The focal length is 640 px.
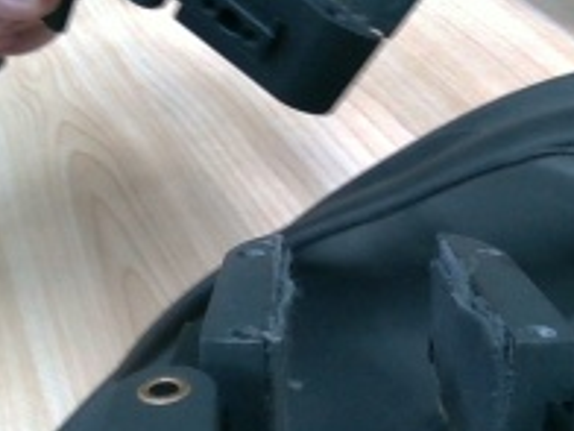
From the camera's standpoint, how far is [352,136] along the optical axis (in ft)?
0.877

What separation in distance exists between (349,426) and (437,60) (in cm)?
17.6

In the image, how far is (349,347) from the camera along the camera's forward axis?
18.3 cm

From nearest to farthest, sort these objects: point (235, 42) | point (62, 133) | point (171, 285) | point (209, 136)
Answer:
1. point (235, 42)
2. point (171, 285)
3. point (209, 136)
4. point (62, 133)

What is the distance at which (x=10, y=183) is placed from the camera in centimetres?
31.8

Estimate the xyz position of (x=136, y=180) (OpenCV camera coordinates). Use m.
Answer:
(-0.068, -0.016, 0.292)

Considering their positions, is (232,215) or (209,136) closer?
(232,215)

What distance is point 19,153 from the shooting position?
1.090 feet

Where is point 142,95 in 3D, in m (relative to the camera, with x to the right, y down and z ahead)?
(-0.073, -0.061, 0.331)

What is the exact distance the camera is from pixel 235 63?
13.7 cm

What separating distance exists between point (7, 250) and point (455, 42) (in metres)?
0.220

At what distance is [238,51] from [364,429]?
10.0 cm

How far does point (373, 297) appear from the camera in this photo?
19.1 centimetres

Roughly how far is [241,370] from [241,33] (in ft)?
0.263

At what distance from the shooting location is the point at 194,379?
0.229ft

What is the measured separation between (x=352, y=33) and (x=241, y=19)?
0.023 m

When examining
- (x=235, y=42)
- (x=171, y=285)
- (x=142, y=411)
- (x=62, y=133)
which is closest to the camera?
(x=142, y=411)

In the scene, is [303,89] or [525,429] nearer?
[525,429]

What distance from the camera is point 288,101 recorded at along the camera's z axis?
0.445 feet

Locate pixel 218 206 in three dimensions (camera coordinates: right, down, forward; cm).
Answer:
(-2.8, -0.3, 26.5)

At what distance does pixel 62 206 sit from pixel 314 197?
121mm

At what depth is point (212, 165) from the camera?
0.925 feet

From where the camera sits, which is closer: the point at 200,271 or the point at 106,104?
the point at 200,271
